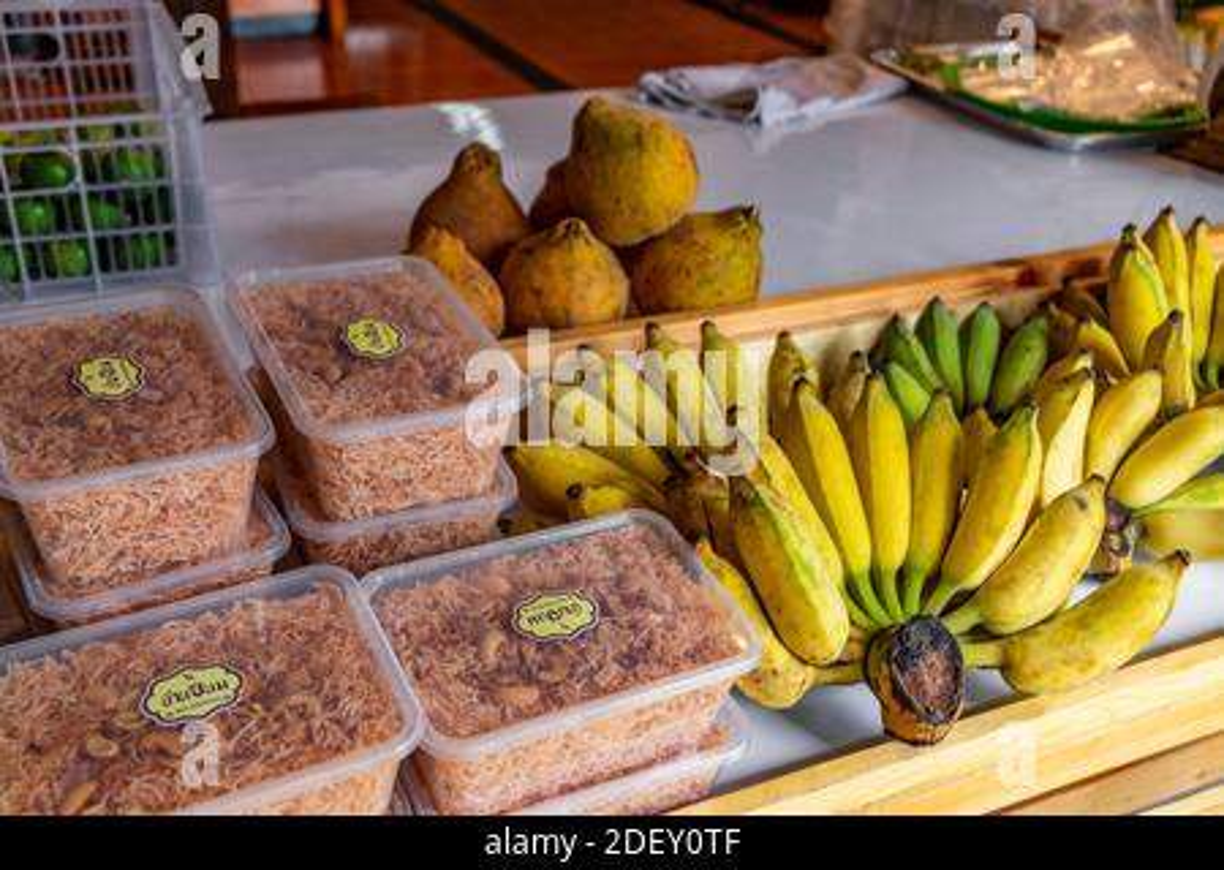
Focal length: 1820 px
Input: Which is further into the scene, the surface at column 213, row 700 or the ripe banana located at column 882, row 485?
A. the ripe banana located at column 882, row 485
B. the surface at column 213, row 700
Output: A. the ripe banana located at column 882, row 485
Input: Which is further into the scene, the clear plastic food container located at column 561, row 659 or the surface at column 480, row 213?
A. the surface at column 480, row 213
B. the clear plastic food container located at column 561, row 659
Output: A. the surface at column 480, row 213
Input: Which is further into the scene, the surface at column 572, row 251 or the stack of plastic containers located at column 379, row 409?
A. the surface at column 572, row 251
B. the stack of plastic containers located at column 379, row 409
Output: A. the surface at column 572, row 251
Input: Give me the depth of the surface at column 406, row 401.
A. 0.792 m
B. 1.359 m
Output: A. 0.792 m
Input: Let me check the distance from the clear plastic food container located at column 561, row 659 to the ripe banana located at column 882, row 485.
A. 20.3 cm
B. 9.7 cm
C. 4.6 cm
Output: A. 20.3 cm
